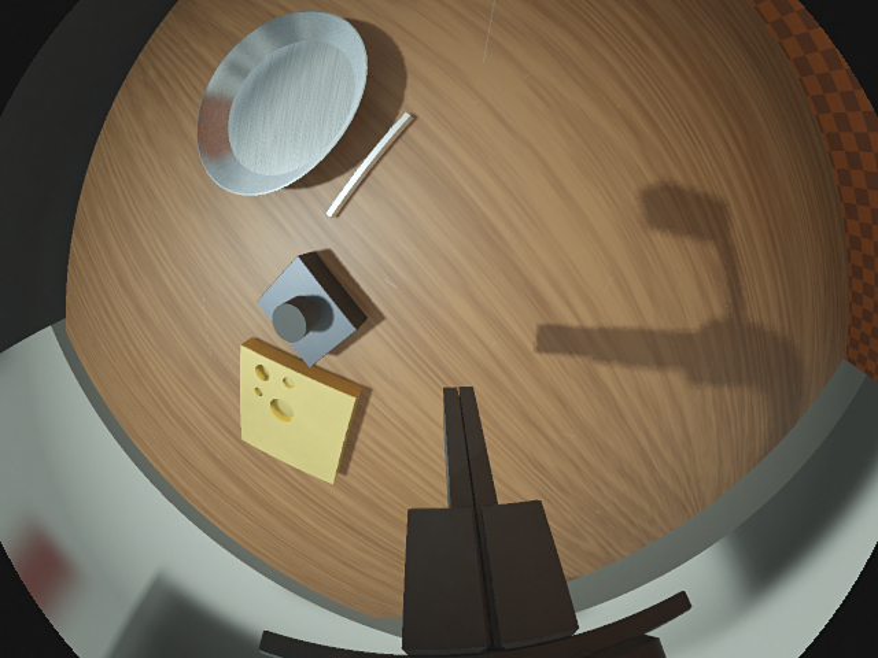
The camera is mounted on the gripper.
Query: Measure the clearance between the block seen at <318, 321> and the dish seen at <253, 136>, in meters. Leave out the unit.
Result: 0.04
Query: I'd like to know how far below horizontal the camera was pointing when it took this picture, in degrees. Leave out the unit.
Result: 69
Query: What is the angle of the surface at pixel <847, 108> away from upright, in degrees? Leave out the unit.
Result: 0
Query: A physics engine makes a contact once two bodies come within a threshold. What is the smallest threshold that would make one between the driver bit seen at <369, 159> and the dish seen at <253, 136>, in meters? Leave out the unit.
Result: 0.02
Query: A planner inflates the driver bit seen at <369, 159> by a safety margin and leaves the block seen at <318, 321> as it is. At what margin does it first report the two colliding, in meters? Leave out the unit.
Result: 0.03
